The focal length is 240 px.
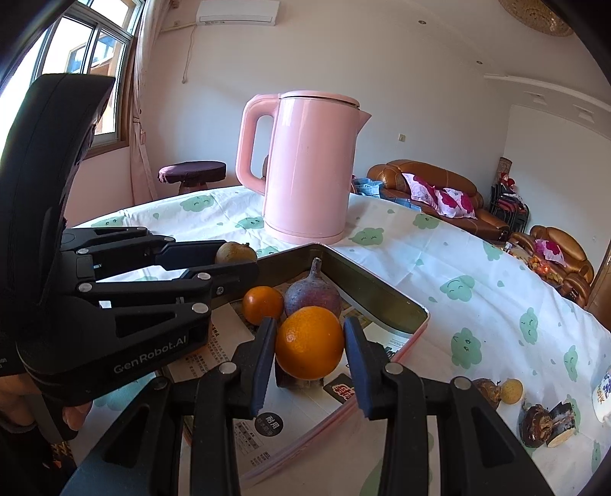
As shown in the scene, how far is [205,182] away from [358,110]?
180.4 centimetres

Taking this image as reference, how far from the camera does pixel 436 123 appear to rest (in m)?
2.385

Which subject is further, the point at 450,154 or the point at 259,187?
the point at 450,154

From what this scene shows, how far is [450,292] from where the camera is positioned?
290mm

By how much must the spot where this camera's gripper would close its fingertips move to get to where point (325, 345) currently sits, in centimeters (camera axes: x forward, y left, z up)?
(-2.4, -0.7, -0.2)

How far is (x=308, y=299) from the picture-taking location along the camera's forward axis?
0.595 ft

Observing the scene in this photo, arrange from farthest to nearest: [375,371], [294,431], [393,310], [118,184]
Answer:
[118,184]
[393,310]
[294,431]
[375,371]

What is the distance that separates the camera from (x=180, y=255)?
0.136m

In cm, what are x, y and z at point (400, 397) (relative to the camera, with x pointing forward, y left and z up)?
(6.0, -2.9, -4.2)

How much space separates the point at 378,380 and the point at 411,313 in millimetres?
139

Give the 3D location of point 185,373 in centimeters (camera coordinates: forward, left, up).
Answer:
(14.7, 9.3, -8.5)

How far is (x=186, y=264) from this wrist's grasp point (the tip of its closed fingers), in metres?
0.090

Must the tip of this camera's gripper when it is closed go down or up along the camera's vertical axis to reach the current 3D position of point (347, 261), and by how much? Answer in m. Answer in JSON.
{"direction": "up", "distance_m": 0.037}

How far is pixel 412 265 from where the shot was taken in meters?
0.338

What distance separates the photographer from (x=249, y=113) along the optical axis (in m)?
0.300

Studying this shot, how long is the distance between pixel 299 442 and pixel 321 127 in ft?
1.073

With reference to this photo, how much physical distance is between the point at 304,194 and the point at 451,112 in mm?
3490

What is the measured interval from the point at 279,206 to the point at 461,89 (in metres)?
3.780

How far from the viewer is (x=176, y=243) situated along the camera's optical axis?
13.3cm

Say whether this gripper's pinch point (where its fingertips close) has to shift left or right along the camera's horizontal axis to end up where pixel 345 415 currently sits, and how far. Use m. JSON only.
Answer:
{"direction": "right", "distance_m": 0.022}

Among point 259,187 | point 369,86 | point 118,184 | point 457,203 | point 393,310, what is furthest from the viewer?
point 457,203

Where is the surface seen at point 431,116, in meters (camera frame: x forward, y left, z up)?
(2.327, -1.620, 1.919)

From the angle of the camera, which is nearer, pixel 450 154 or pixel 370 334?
pixel 370 334

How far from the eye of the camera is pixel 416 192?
6.946 ft

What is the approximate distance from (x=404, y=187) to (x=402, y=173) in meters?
0.222

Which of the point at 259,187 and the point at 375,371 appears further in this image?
the point at 259,187

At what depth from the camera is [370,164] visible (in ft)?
8.225
